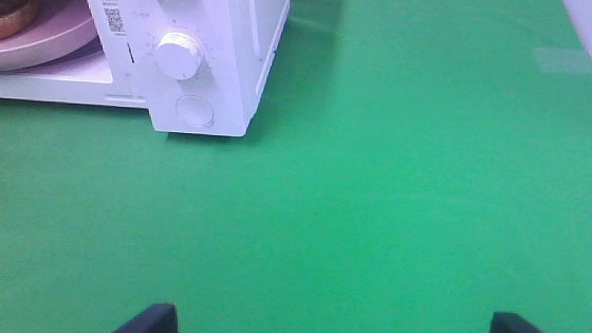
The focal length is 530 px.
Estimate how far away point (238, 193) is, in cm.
49.4
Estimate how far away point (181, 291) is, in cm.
42.4
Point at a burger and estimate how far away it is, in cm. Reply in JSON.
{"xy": [17, 1], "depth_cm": 52.3}
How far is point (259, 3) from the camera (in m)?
0.53
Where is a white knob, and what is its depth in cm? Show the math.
Position in the image: (180, 59)
Edge pixels: (169, 75), (188, 36)
Size in pixels = sqrt((188 - 169)**2 + (75 - 36)**2) = 43 px
Physical size ~ 3.8 cm
Distance from the camera = focal length * physical size / size in pixels = 530 * 3.8 / 43 = 46.8 cm
